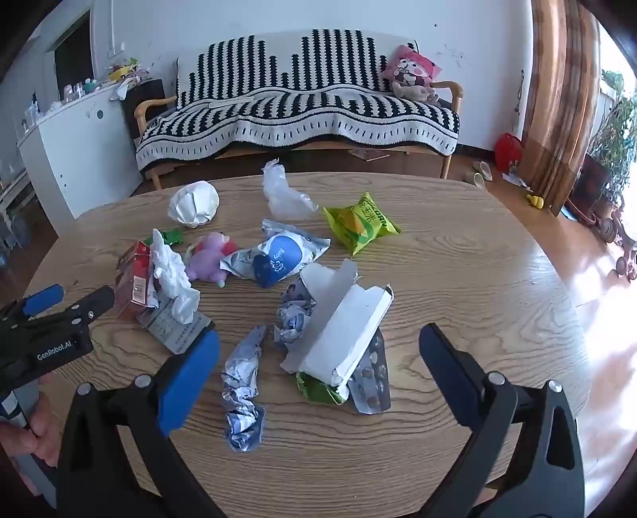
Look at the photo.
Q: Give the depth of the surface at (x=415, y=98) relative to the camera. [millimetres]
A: Somewhere near 1024 millimetres.
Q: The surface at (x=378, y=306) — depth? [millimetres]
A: Maybe 198 millimetres.
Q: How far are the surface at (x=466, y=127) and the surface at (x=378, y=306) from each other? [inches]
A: Around 84.5 inches, point to point.
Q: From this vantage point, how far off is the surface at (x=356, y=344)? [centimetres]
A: That's 18.2 centimetres.
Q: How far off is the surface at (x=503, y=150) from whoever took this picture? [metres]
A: Maybe 1.541 metres.
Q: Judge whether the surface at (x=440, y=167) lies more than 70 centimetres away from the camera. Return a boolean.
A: True
